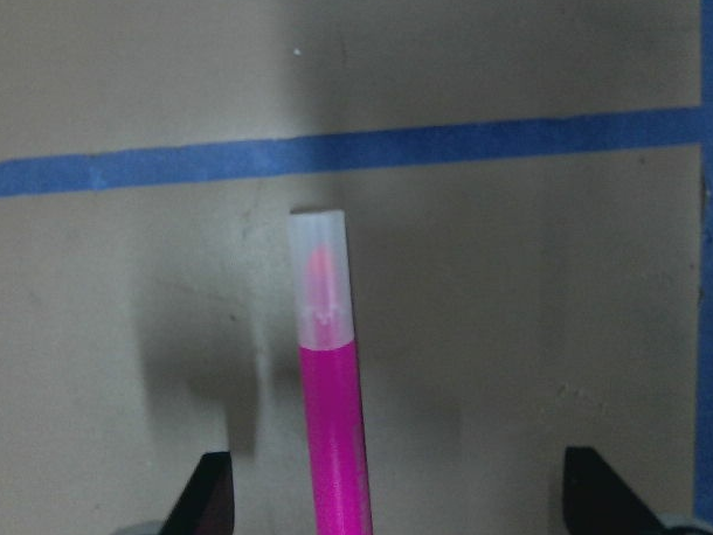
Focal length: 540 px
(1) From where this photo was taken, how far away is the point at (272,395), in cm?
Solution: about 16.0 cm
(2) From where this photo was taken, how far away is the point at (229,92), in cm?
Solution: about 14.7 cm
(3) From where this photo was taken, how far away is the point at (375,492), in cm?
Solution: about 16.6 cm
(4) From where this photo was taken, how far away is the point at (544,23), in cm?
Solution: about 14.6 cm
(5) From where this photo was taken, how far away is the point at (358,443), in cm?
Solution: about 15.8 cm
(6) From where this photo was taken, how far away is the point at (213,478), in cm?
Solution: about 13.0 cm
